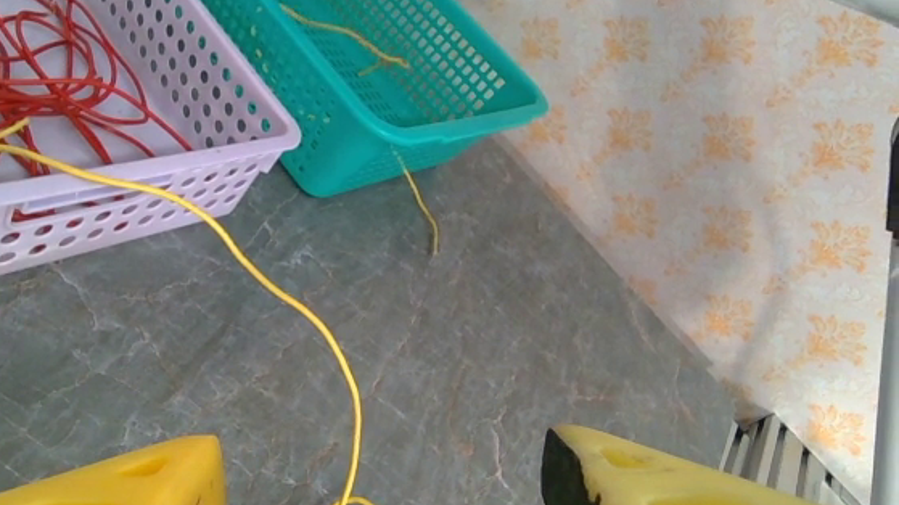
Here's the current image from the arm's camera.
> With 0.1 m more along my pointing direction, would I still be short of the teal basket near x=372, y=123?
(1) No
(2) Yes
2
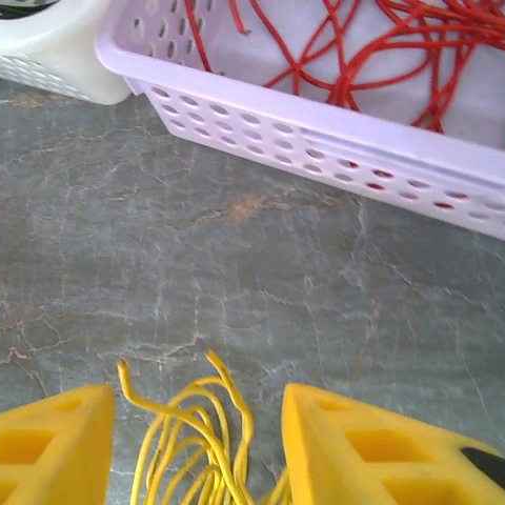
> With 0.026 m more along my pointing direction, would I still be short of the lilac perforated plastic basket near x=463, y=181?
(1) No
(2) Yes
2
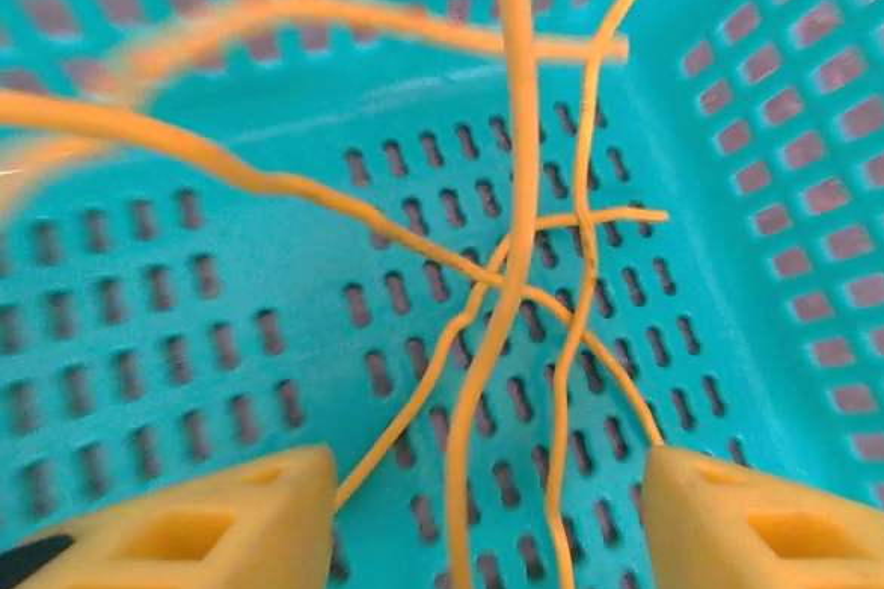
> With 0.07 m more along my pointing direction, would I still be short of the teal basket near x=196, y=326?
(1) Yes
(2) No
2
